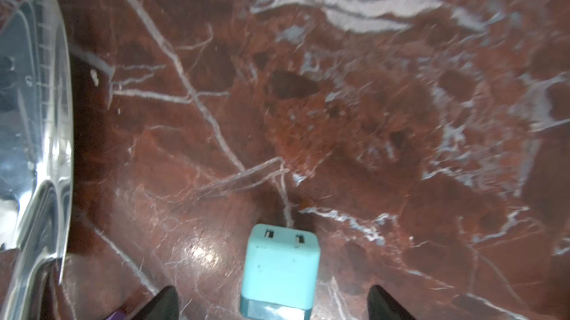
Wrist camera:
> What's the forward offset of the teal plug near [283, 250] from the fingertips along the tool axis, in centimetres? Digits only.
2.7
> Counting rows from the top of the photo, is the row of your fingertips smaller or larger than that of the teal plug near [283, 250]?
Larger
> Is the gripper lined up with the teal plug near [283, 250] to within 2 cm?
Yes
